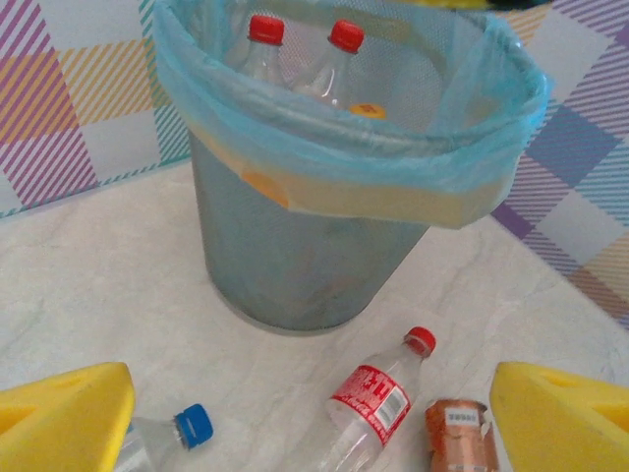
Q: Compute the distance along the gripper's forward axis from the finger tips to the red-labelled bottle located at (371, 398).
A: 16.7 cm.
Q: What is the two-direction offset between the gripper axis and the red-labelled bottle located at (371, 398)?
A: Right: 5.3 cm, down: 19.6 cm.
